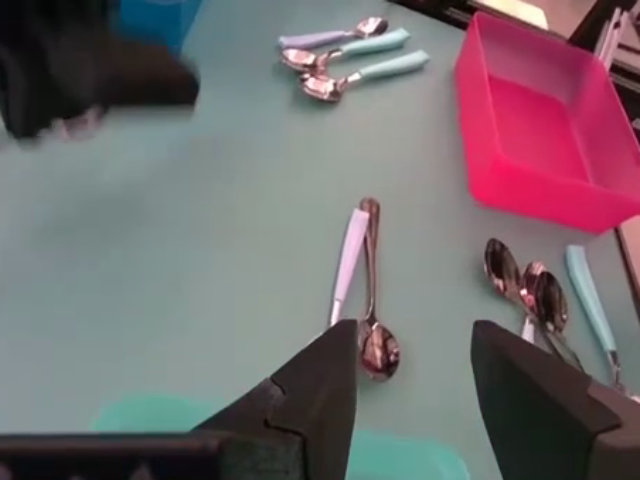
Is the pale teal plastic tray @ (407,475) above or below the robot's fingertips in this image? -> Below.
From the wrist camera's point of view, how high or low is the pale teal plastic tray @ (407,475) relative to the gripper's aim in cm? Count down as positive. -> +17.9
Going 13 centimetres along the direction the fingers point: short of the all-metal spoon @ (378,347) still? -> Yes.
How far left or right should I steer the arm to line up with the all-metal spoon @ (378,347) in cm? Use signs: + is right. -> -0.8
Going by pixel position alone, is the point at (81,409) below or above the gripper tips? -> Below.
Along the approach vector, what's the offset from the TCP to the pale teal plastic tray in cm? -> 13.6
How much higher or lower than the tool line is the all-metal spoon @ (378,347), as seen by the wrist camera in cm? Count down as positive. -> +11.3
